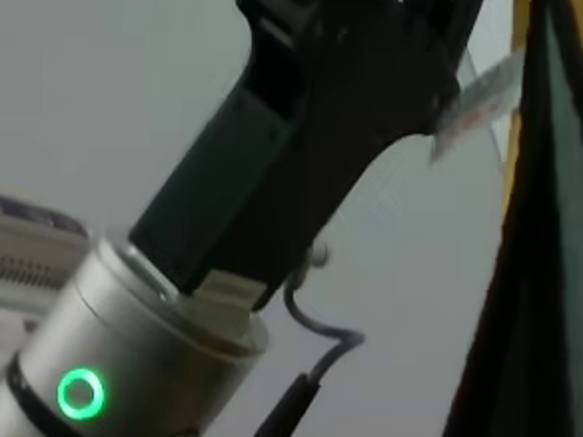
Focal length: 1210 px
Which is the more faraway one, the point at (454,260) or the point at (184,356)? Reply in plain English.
I'd go with the point at (454,260).
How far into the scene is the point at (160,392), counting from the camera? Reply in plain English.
It's about 14.3 inches away.
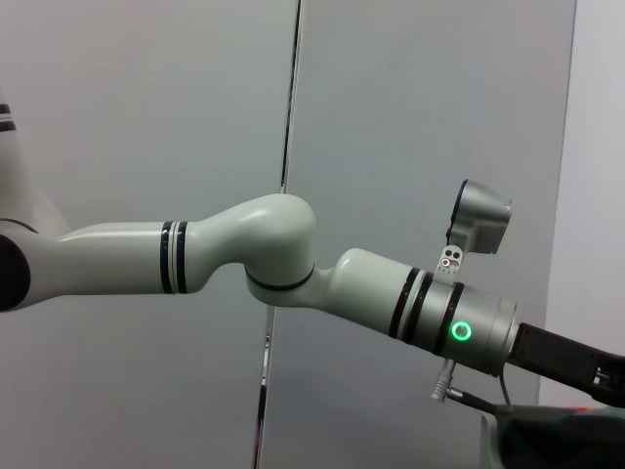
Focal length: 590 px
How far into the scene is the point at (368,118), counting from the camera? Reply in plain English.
It's about 31.4 inches away.
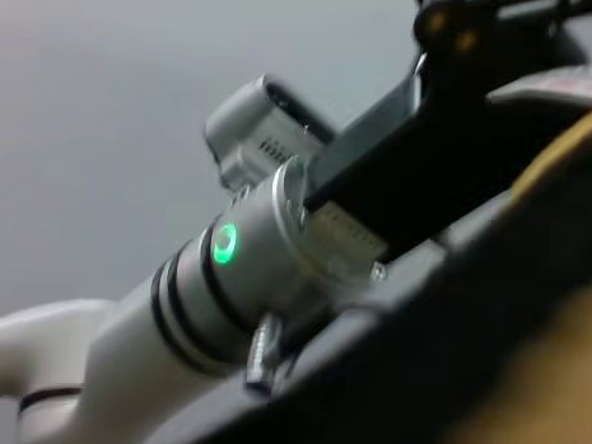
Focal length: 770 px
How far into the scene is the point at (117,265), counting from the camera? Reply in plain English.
It's about 25.2 inches away.
